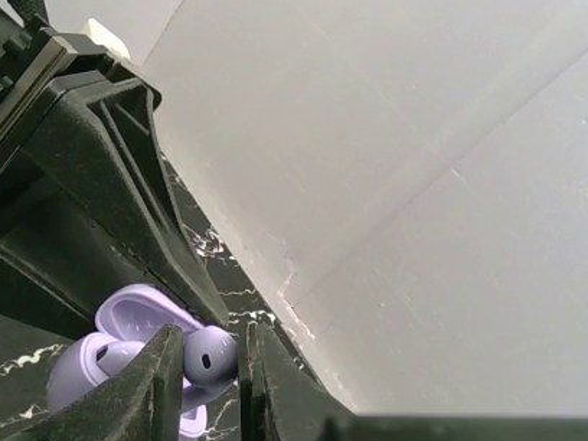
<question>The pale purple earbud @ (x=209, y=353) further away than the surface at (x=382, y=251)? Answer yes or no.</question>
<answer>no</answer>
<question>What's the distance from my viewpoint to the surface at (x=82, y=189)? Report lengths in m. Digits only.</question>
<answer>0.157</answer>
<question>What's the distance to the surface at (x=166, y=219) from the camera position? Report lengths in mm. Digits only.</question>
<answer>193</answer>
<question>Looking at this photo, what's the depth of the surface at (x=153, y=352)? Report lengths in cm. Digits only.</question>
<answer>11.4</answer>
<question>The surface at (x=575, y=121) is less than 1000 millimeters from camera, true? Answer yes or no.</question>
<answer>yes</answer>
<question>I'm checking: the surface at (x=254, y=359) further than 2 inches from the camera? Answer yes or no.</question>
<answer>yes</answer>
